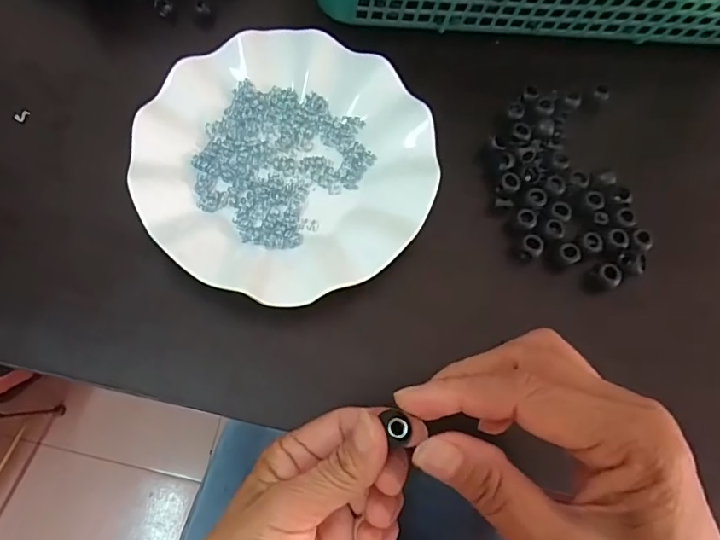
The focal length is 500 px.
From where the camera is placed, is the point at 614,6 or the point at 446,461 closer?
the point at 446,461

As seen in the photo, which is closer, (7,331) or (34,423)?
(7,331)

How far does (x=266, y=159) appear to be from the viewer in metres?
0.322

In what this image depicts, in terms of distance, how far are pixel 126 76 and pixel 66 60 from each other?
0.152 ft

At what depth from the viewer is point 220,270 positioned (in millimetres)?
283

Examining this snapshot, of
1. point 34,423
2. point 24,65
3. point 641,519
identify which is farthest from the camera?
point 34,423

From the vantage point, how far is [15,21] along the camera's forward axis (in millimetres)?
344

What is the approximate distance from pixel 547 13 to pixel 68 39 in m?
0.341

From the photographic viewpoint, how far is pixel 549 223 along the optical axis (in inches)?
12.88

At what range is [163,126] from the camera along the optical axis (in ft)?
1.010

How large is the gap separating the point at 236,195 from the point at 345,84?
0.351ft

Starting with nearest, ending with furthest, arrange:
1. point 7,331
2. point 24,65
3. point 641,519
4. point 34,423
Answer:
1. point 641,519
2. point 7,331
3. point 24,65
4. point 34,423

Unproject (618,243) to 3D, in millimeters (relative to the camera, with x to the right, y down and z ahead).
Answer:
(151, -16, 328)

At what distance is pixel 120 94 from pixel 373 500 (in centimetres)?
31.3

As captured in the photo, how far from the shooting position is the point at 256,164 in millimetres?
319

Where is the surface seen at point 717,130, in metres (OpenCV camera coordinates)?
(0.258, -0.102, 0.413)

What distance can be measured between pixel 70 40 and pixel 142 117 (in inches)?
4.64

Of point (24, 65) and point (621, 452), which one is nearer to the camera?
point (621, 452)

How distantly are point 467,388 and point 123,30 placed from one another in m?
0.350

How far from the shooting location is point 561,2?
352 millimetres

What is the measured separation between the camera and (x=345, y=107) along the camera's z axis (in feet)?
1.112

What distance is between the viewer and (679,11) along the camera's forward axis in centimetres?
36.1

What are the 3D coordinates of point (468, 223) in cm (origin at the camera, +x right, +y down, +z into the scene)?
(6.9, -3.0, 34.6)
